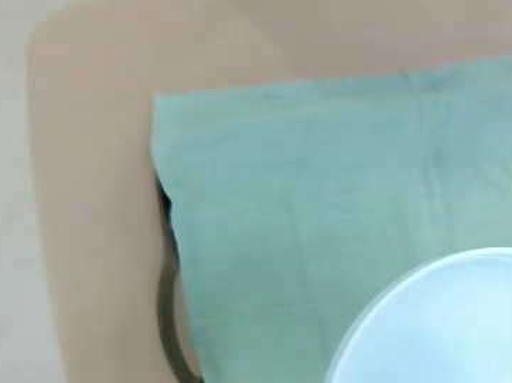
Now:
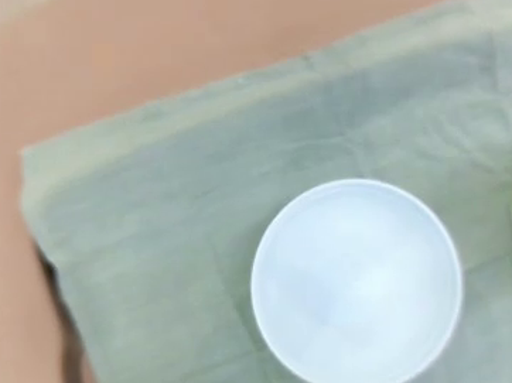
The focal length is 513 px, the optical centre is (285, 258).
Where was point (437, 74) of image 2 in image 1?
[507, 114]
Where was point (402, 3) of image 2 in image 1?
[493, 46]
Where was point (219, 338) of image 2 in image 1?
[289, 285]
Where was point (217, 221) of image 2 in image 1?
[308, 193]
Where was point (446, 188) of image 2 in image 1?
[492, 208]
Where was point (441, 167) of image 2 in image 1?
[493, 191]
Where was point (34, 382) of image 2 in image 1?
[130, 288]
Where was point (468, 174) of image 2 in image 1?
out of view
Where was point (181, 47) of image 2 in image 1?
[307, 45]
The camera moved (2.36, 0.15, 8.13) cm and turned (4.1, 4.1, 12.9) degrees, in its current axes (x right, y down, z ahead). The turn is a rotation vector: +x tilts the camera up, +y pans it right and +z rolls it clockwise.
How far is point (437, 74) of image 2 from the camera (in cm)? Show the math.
Same point in image 1: (507, 114)
Lens distortion: too large to triangulate
Depth ~ 34.0 cm
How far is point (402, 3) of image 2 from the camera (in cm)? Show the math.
Same point in image 1: (493, 46)
Lens distortion: too large to triangulate
Depth ~ 35.4 cm
